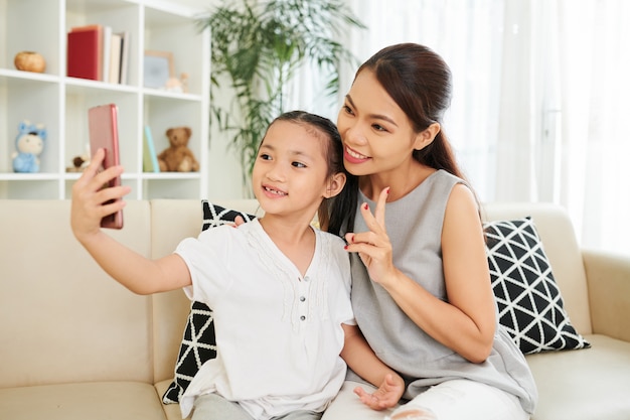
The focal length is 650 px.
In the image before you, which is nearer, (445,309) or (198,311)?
(445,309)

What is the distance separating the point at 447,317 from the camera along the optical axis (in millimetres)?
1309

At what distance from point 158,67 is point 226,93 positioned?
29.6 inches

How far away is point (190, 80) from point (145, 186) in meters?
0.66

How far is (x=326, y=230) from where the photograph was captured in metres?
1.59

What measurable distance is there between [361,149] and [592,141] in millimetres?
1654

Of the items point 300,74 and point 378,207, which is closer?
point 378,207

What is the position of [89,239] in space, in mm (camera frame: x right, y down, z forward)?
(-363, 47, 1046)

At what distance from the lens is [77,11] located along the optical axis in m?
3.33

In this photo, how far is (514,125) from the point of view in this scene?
2916mm

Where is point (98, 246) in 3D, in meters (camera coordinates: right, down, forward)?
(-0.35, 0.06, 1.06)

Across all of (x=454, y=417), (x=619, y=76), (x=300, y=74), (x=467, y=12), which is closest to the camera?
(x=454, y=417)

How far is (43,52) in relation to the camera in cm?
294

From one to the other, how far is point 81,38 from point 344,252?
2181 mm

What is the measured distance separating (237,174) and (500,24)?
6.48 ft

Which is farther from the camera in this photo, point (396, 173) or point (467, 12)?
point (467, 12)

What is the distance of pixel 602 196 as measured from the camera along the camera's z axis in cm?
263

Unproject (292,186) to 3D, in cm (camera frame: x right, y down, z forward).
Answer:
(-5, -5, 133)

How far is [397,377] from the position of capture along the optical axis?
1.38 meters

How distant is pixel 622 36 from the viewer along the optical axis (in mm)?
2510

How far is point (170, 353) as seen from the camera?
170 cm

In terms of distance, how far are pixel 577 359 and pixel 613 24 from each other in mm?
1420

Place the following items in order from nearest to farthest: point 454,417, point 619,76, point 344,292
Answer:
1. point 454,417
2. point 344,292
3. point 619,76
